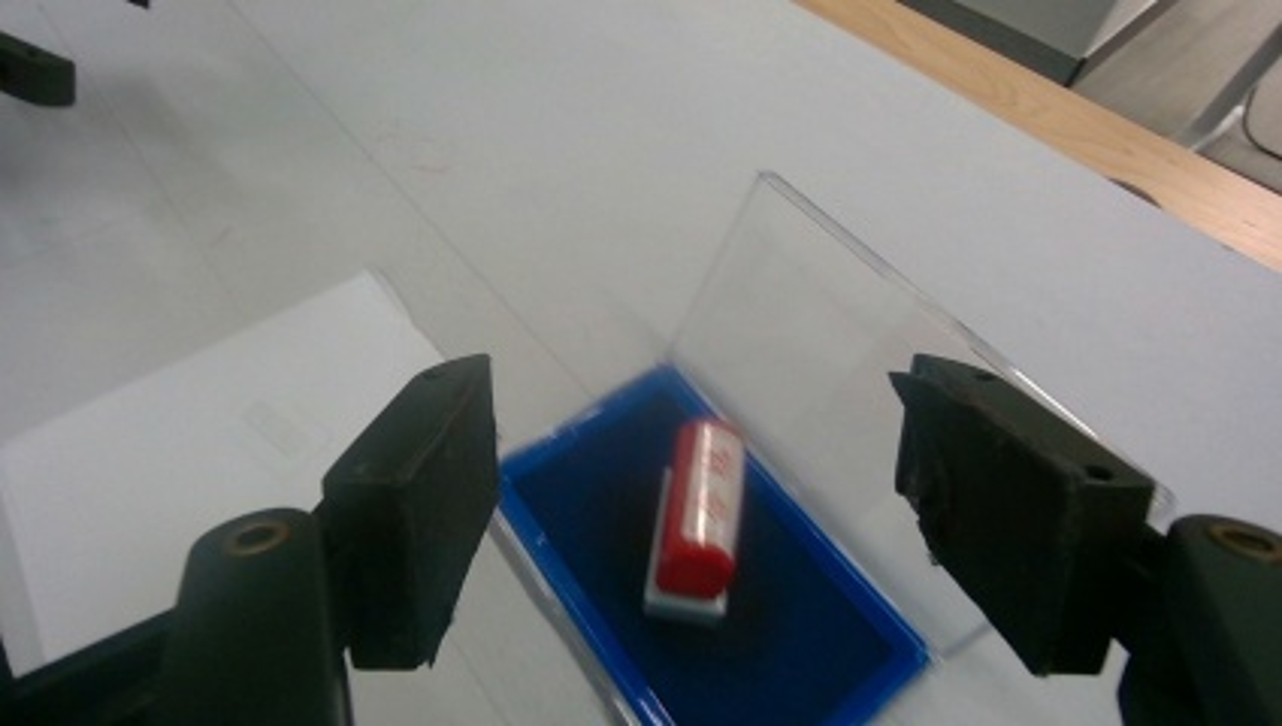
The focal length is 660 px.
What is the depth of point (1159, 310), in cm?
29.9
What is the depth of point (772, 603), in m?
0.20
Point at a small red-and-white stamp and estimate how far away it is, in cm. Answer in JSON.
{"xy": [702, 512], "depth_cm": 16.4}
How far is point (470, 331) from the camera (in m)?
0.28
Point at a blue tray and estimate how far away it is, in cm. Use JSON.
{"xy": [863, 636], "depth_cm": 20.0}
